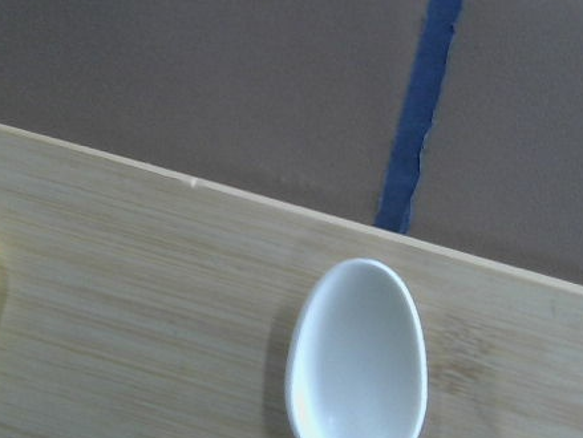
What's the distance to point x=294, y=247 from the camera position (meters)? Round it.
about 0.16 meters
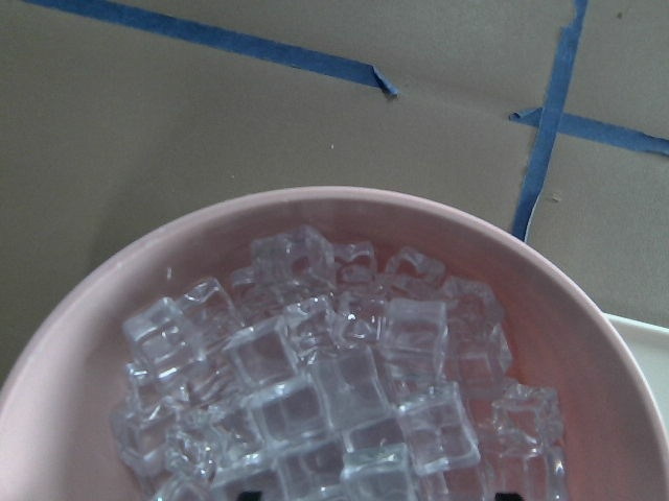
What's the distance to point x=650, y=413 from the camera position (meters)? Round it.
about 0.14 meters
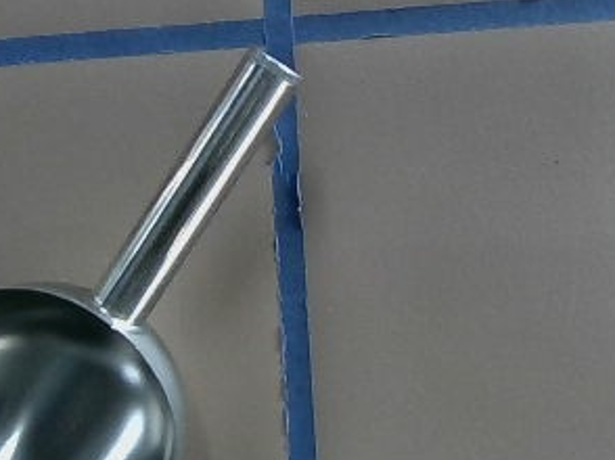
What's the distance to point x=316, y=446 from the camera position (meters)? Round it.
about 0.34 meters
